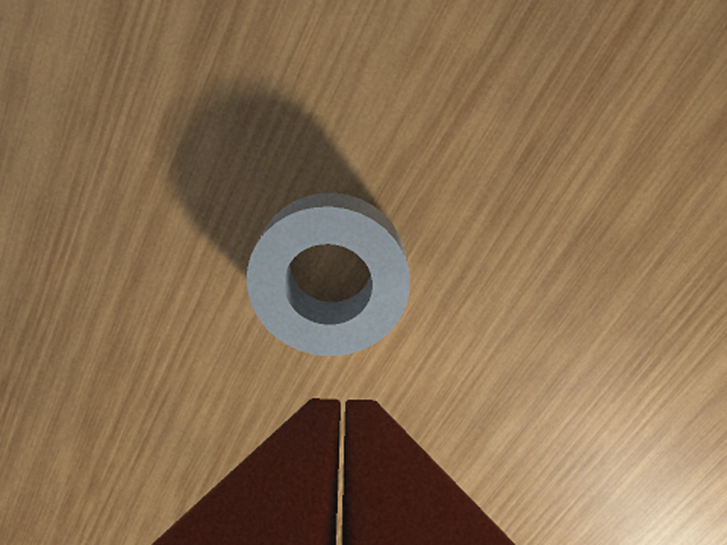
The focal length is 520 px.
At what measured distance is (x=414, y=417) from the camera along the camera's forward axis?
23.4cm

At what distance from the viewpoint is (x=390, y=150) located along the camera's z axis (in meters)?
0.188

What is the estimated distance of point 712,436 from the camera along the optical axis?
238 mm

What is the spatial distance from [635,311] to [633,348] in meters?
0.018

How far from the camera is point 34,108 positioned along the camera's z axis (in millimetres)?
181

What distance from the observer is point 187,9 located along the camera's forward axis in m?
0.169

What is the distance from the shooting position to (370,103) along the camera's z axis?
0.596 feet

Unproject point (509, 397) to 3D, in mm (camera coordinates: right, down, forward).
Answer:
(63, 54, 230)

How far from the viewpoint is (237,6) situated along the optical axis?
0.169 m

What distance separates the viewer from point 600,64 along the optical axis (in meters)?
0.177

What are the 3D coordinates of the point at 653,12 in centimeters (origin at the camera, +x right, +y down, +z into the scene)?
(9.5, -8.5, 17.1)

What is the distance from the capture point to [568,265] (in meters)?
0.206

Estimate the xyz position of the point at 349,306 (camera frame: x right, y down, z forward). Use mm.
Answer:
(-6, 13, 204)
